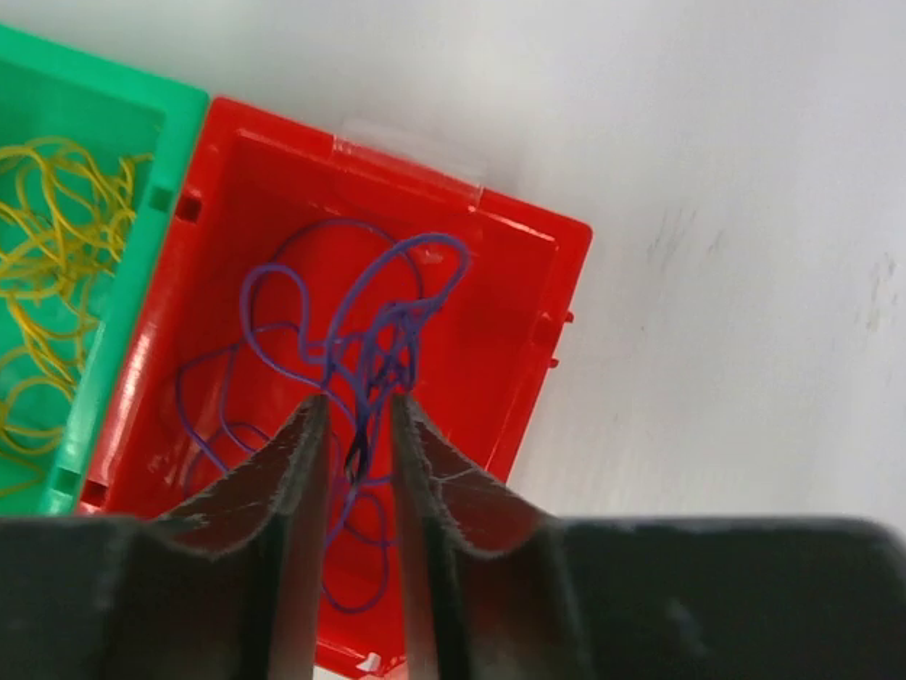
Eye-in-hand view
Measured sideways from the fingers, the position of the red bin seen at (x=506, y=318) is 4.7 cm to the right.
For the fingertips to be even with the red bin seen at (x=506, y=318), the arm must advance 5.0 cm.
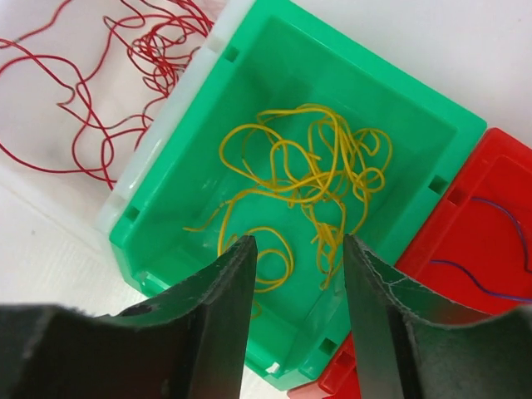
Measured sideways from the fingers, the position of the green bin seen at (x=416, y=125) is 5.8 cm to the right.
For the fingertips to be even with the green bin seen at (x=416, y=125), the arm must advance 5.8 cm.
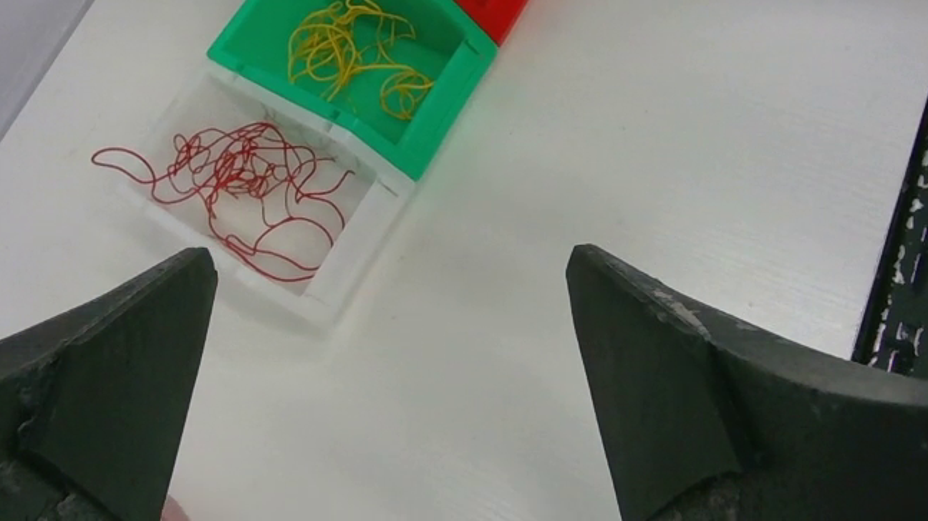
Measured sideways from the fingers, the position of the green tray seen at (x=242, y=52) is 11.6 cm to the left.
For the fingertips to be even with the green tray seen at (x=242, y=52), the arm must advance 30.0 cm.
